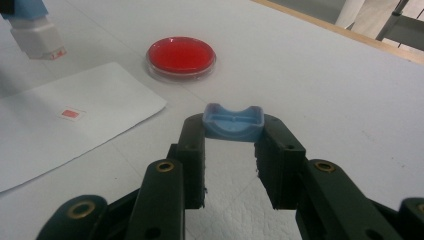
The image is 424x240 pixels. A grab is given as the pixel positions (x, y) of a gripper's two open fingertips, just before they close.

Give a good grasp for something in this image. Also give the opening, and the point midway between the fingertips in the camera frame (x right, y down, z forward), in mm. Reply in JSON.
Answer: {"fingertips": [[142, 61], [219, 63]], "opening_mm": 90, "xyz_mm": [-35, -68, 256]}

